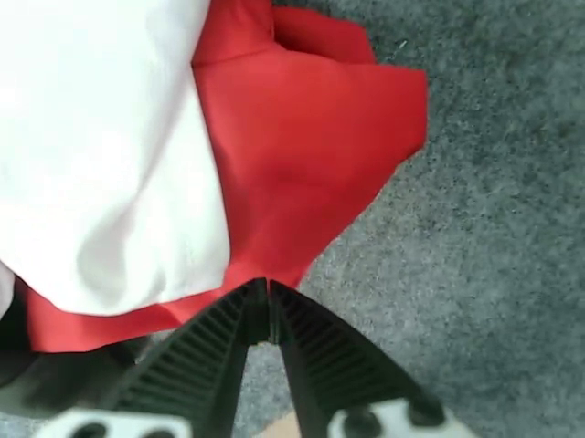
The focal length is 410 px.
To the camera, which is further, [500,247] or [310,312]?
[500,247]

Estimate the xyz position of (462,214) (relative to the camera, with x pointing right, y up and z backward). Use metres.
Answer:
(0.078, 0.000, -0.182)

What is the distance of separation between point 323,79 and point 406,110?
0.082ft

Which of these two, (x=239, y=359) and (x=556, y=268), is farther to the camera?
(x=556, y=268)

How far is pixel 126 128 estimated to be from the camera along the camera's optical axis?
0.102 meters

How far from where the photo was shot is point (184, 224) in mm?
114

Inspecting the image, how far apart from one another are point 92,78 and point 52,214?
3.4 cm

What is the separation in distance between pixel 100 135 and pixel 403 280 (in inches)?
5.72

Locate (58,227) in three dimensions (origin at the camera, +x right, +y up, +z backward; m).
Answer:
(-0.054, -0.003, -0.101)

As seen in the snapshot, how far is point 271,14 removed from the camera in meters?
0.126

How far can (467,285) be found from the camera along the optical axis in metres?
0.196

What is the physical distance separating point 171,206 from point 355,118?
57 millimetres

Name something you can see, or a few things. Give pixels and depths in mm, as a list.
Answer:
- white shirt (101, 155): 103 mm
- red shirt (302, 155): 119 mm

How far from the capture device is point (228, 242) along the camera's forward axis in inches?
5.04

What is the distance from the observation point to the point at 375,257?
7.46 inches

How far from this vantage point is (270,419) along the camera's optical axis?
21.9 cm

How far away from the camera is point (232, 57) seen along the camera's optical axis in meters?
0.116

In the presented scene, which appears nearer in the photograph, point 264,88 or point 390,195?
point 264,88
